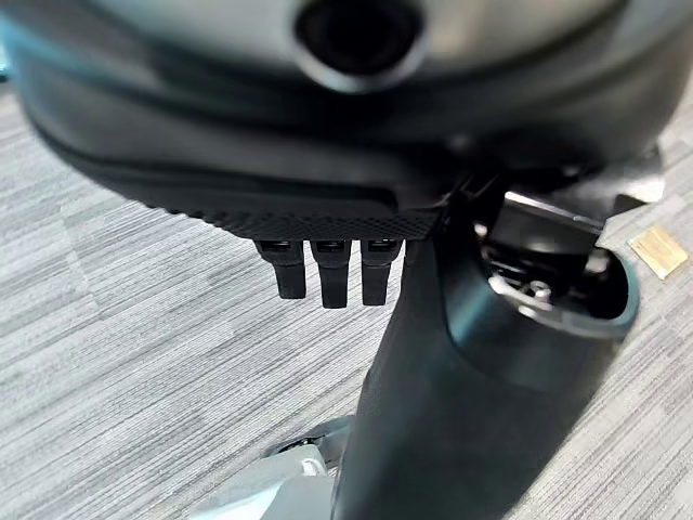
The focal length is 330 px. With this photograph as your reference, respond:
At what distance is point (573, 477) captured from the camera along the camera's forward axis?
1.953 ft

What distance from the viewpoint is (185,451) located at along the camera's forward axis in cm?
53.4

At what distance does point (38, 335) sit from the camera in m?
0.56

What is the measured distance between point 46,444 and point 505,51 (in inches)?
30.40

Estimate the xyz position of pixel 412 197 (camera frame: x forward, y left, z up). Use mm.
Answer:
(63, -10, 14)

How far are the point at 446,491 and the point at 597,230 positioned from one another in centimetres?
6.7

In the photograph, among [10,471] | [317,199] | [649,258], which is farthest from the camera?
[649,258]

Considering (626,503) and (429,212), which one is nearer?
(429,212)

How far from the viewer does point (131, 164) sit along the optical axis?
55 millimetres

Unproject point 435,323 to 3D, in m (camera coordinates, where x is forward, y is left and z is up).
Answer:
(0.067, -0.015, -0.010)

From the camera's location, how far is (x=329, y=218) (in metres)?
0.07

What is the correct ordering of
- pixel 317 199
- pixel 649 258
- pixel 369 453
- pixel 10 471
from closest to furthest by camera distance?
pixel 317 199 < pixel 369 453 < pixel 10 471 < pixel 649 258

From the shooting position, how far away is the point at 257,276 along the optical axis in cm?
63.0

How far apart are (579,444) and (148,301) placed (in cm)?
83.8

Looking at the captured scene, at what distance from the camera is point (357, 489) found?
103 mm

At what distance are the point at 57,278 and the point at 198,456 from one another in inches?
16.13

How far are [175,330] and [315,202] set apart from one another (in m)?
0.62

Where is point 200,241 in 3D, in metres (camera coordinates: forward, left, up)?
(0.638, 0.313, 0.061)

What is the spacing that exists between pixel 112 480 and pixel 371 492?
631 mm

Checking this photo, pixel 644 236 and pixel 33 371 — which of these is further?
pixel 644 236

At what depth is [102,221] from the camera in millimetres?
628

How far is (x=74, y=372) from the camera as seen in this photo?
0.55 metres
